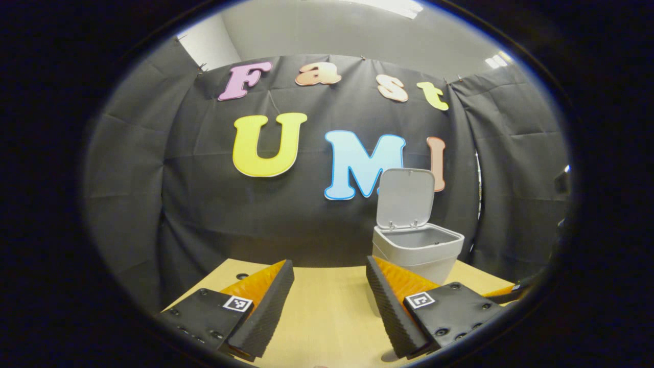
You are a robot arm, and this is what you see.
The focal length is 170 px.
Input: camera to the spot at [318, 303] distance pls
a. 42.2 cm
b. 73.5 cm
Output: a
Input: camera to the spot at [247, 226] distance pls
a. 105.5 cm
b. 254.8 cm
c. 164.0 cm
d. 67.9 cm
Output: d
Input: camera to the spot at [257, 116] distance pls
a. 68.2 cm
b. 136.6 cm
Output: a
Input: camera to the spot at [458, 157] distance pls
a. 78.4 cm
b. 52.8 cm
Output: a
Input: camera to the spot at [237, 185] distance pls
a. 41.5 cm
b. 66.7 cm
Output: b
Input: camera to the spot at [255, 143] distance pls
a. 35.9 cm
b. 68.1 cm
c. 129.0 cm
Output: b
